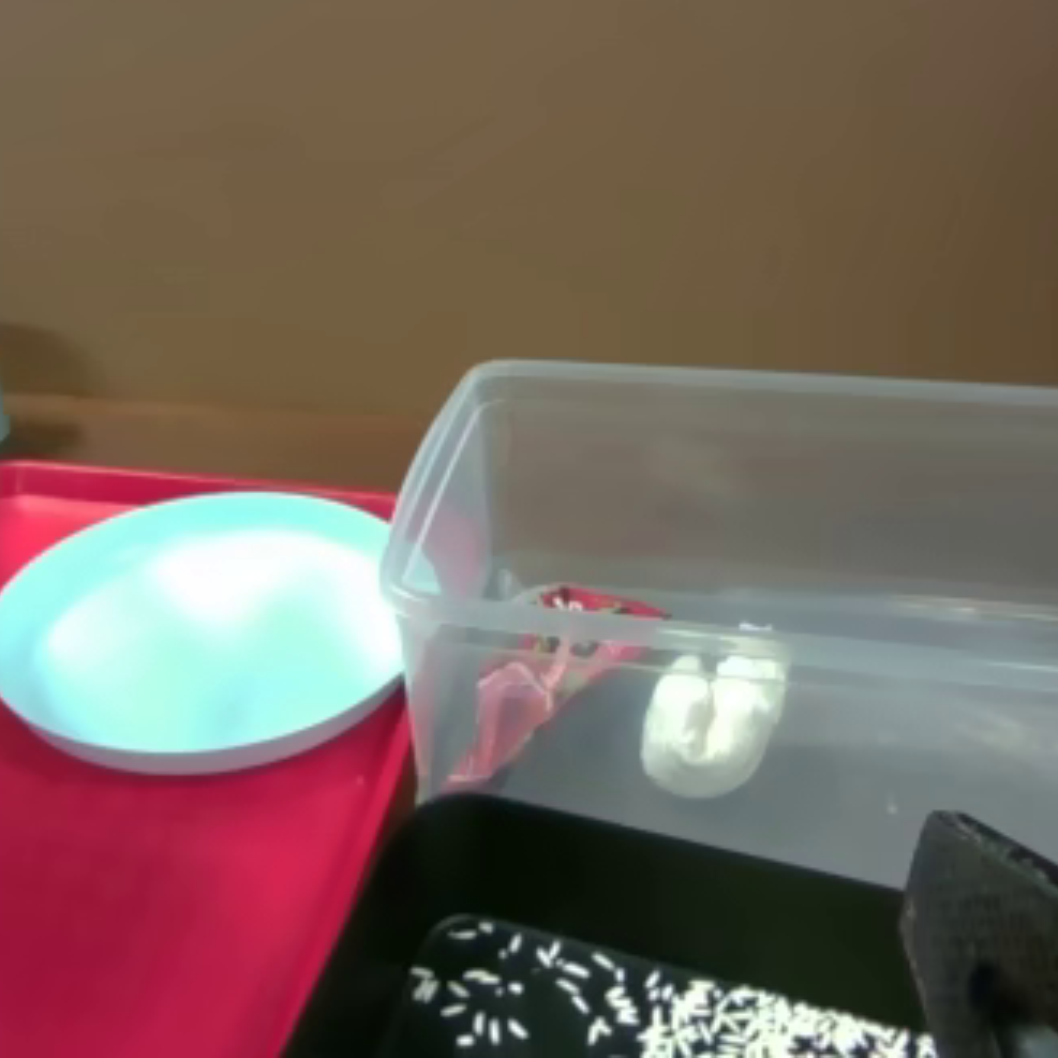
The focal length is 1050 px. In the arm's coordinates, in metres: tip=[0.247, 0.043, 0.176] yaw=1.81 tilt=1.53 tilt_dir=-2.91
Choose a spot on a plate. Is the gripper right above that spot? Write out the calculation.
Plate: at (191, 641)
Spot straight below the gripper: below the picture
Offset right in the picture ≈ -0.094 m
Offset up in the picture ≈ 0.289 m
Picture right, in the arm's axes = (cos(yaw), sin(yaw)) = (cos(1.81), sin(1.81)) = (-0.237, 0.972)
Picture up, in the arm's axes = (-sin(yaw), cos(yaw)) = (-0.972, -0.237)
Move = offset right * picture right + offset up * picture up = -0.094 * (-0.237, 0.972) + 0.289 * (-0.972, -0.237) = (-0.259, -0.160) m
Goal = tip + move = (0.247, 0.043) + (-0.259, -0.160) = (-0.012, -0.117) m
Length of the move = sqrt((-0.259)^2 + (-0.160)^2) = 0.304 m
Lined up (within 0.02 m)? 0.304 >= 0.02, so no
